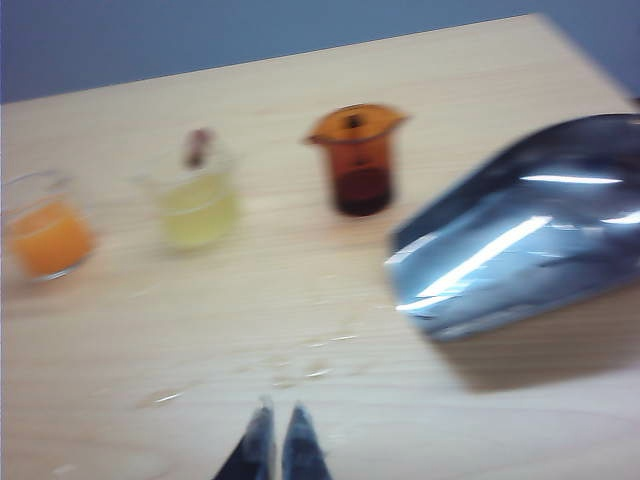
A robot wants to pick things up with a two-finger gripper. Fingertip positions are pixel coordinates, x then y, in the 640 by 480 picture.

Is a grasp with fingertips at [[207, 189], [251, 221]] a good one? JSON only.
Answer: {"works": false, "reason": "finger_hits_object"}

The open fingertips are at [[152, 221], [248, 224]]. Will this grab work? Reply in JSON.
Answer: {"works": true}

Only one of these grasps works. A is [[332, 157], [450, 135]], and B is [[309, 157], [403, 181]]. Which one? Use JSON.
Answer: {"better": "B", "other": "finger_hits_object"}

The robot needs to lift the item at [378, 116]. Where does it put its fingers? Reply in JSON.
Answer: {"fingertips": [[300, 171], [423, 151]]}

